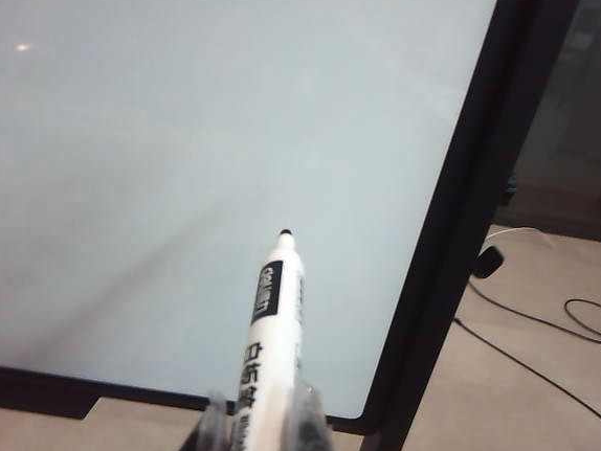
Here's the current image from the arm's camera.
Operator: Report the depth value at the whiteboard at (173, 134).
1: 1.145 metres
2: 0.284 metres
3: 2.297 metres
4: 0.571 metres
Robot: 2
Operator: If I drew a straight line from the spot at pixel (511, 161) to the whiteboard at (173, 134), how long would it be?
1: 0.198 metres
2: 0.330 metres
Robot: 1
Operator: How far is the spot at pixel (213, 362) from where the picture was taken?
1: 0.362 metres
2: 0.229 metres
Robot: 1
